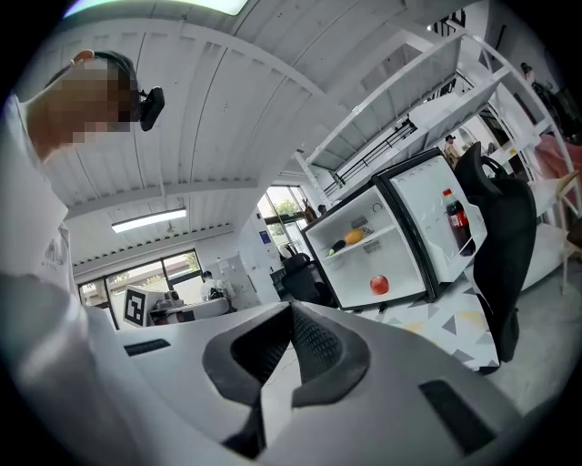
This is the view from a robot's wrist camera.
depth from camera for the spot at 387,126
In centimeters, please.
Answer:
102.1 cm
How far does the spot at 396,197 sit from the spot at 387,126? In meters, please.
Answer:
1.359 m
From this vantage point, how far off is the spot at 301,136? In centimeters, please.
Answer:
184.1 cm
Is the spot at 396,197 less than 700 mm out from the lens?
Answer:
yes
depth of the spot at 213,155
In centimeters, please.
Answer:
163.9 cm
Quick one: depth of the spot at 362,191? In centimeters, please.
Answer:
45.3 cm
